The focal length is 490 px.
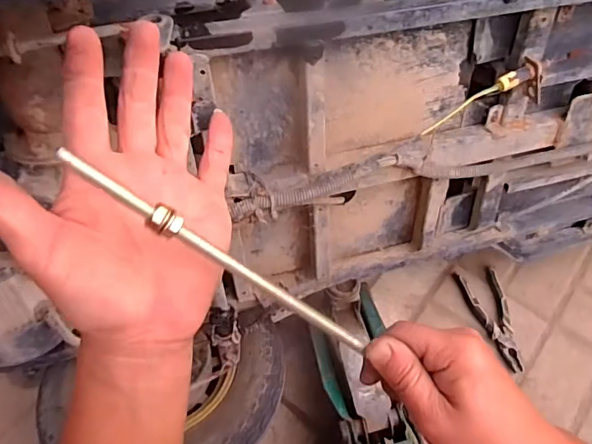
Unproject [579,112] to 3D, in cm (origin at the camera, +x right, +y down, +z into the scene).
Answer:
(36.0, -13.9, 59.8)

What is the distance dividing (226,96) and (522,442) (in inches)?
15.55

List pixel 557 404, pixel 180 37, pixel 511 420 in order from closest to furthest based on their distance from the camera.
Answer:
pixel 511 420
pixel 180 37
pixel 557 404

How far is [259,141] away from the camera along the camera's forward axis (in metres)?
0.541

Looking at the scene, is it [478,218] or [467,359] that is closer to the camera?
[467,359]

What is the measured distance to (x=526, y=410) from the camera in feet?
0.871

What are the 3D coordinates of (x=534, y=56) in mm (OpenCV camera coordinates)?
(273, -189, 541)

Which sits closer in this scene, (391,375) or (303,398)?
(391,375)

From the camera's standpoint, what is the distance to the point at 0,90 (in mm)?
397

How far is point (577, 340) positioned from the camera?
826mm

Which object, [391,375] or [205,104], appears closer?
[391,375]

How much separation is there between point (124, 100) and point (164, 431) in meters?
0.184

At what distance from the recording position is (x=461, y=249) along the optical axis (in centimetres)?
72.3

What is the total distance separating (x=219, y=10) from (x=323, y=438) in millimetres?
620

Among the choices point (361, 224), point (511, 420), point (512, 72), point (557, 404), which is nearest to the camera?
point (511, 420)

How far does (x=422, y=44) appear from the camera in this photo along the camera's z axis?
0.511m

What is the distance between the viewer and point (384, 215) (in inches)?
26.24

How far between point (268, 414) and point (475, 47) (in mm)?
531

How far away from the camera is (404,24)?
45.8 centimetres

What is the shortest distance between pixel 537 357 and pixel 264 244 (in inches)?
20.51

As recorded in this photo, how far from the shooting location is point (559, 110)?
0.610 m

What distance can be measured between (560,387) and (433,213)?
0.396 meters

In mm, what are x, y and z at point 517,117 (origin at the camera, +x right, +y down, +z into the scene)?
(277, -131, 592)
